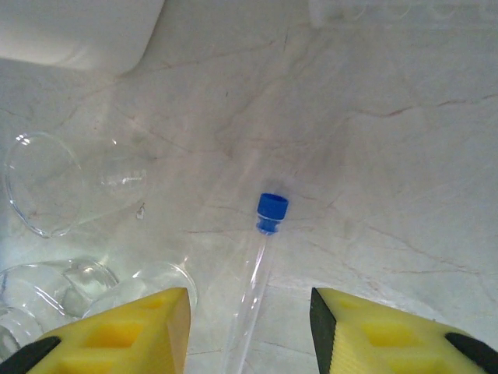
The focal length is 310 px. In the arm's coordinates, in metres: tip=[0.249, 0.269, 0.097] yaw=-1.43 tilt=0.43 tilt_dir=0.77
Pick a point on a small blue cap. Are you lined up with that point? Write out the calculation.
Small blue cap: at (272, 206)
Spot straight below the gripper: (288, 233)
Offset right in the picture ≈ -0.007 m
Offset up in the picture ≈ 0.017 m
Picture right, in the arm's axes = (cos(yaw), sin(yaw)) = (cos(-1.43), sin(-1.43)) = (0.140, -0.990)
Picture up, in the arm's axes = (-sin(yaw), cos(yaw)) = (0.990, 0.140)
Move = offset right × picture right + offset up × picture up = -0.007 × (0.140, -0.990) + 0.017 × (0.990, 0.140) = (0.016, 0.009) m
Target = tip + move = (0.249, 0.269) + (0.016, 0.009) = (0.265, 0.278) m
Length of the move = √(0.016² + 0.009²) = 0.018 m
Lined up (within 0.02 m)? 0.018 < 0.02, so yes
